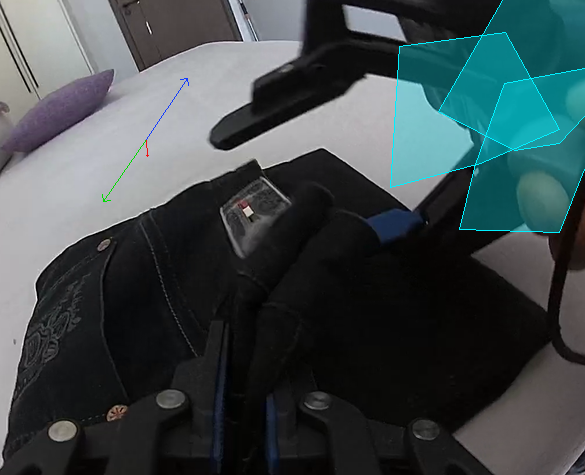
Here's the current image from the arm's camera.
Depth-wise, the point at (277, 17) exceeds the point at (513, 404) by 221 cm.
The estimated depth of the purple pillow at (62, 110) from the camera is 87 cm.
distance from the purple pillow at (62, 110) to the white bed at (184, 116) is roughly 60 cm
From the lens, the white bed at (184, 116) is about 58 cm away.
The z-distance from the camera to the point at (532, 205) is 9 cm.
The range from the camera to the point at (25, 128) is 84 cm.
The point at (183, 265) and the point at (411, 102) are 36 cm apart.
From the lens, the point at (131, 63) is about 257 cm away.
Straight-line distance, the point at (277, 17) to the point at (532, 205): 282 cm.
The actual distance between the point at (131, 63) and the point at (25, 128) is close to 215 cm.
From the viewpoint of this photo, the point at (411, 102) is 43 cm away.
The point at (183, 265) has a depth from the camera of 22 cm.
